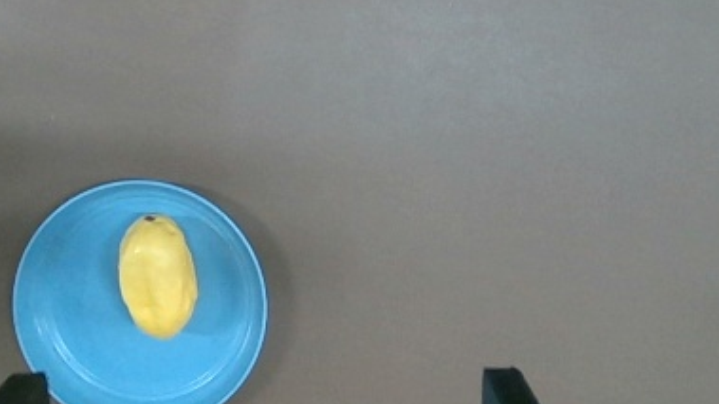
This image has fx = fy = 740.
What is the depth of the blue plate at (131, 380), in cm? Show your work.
Actual span ≈ 19.6 cm
Edge pixels: (14, 306), (266, 306)
Apparent span = 266 - 14 = 252 px
Distance from the camera = focal length * actual span / apparent span = 740 * 19.6 / 252 = 57.6 cm
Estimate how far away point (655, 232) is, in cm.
57.7
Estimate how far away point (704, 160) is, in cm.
57.5
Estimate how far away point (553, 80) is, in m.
0.575
